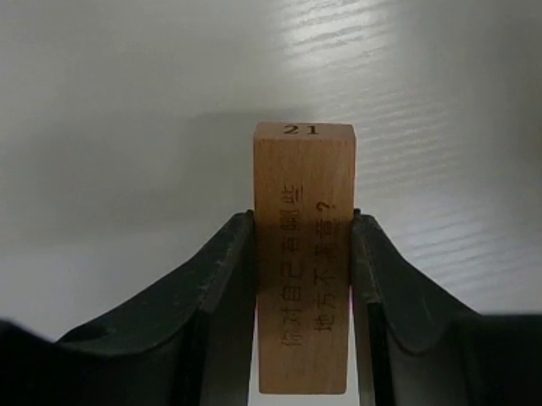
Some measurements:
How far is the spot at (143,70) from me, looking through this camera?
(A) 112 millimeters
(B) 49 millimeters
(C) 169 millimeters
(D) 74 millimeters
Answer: (C)
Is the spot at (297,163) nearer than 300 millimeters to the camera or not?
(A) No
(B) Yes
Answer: (B)
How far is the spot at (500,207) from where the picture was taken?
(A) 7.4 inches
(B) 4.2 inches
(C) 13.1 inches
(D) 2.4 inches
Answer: (A)
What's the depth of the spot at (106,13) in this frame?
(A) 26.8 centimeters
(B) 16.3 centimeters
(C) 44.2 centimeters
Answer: (B)
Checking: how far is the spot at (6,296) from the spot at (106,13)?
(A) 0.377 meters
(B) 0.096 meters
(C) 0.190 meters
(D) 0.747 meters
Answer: (B)
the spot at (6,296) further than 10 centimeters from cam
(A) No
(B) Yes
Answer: (B)
